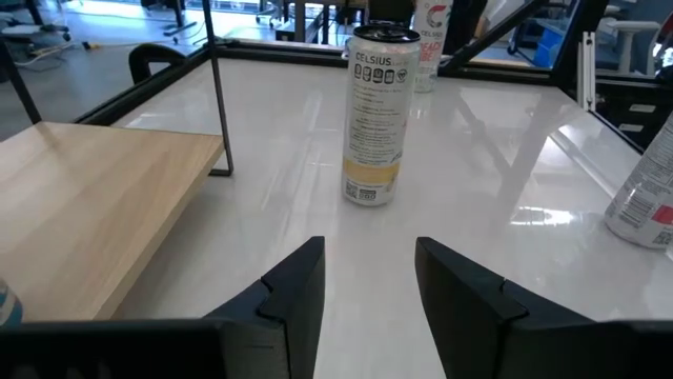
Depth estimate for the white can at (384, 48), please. approximately 0.251 metres
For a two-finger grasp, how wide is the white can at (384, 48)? approximately 0.051 metres
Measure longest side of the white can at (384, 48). approximately 0.160 metres
